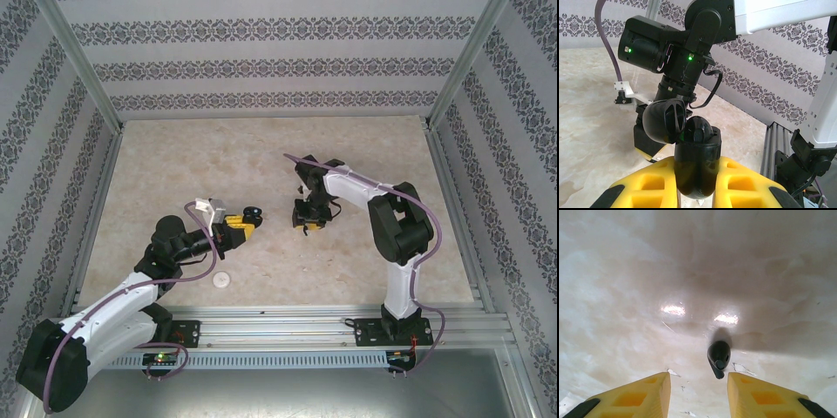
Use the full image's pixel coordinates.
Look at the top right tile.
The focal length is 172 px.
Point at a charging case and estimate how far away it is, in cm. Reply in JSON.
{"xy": [698, 160], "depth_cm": 6.9}
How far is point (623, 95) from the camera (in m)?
0.290
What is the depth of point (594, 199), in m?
0.249
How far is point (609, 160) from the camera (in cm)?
30.7
